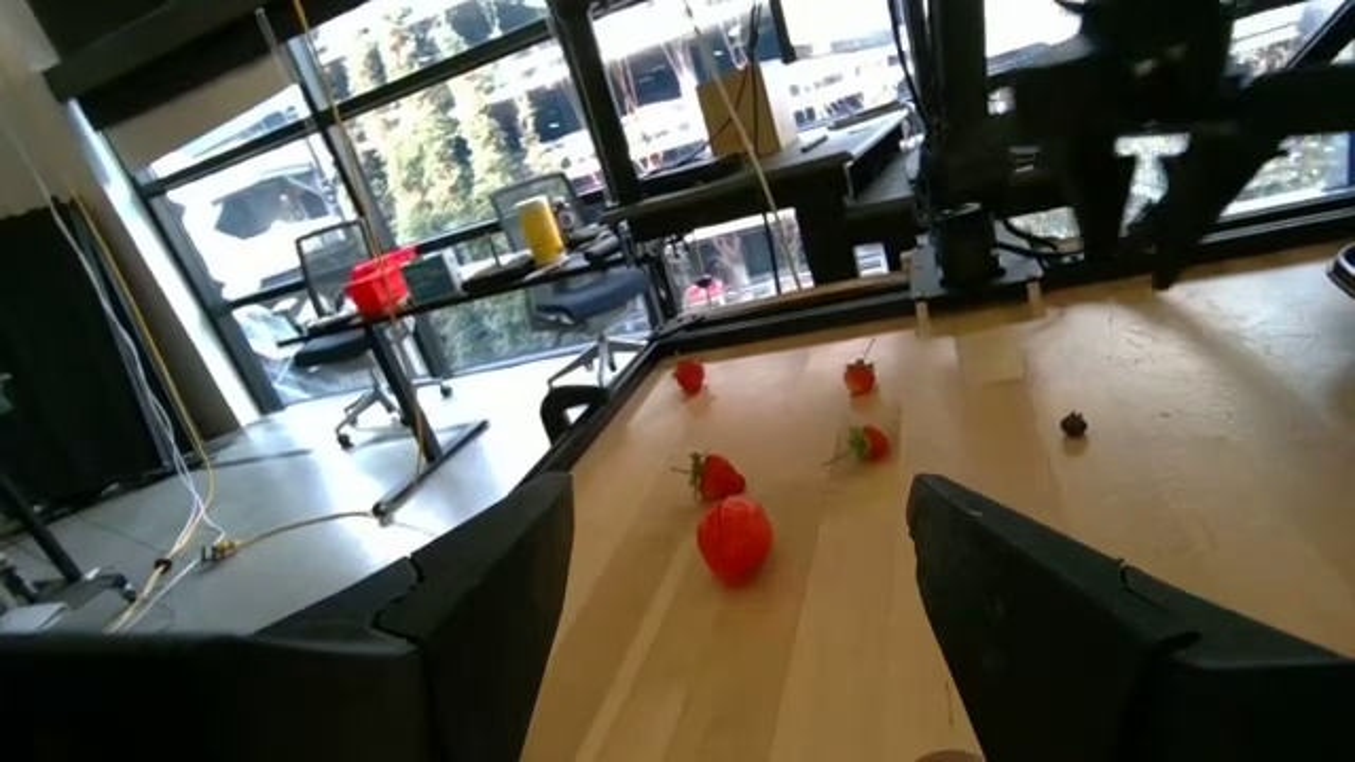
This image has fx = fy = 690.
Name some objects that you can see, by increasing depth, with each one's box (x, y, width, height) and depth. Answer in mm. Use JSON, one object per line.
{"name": "red strawberry", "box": [697, 497, 76, 89], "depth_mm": 402}
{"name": "red strawberry", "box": [826, 425, 65, 41], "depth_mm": 492}
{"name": "red strawberry", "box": [690, 453, 57, 49], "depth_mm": 497}
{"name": "red strawberry", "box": [843, 358, 34, 38], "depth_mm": 605}
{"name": "red strawberry", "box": [673, 360, 32, 36], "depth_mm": 724}
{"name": "black desk", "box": [601, 112, 303, 174], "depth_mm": 1051}
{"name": "cardboard box", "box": [697, 61, 101, 96], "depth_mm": 1233}
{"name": "yellow cup", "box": [514, 197, 51, 70], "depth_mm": 2118}
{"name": "red plastic basket", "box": [347, 248, 70, 72], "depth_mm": 2305}
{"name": "office chair", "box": [491, 174, 159, 211], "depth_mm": 2929}
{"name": "office chair", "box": [292, 220, 159, 229], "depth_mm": 3347}

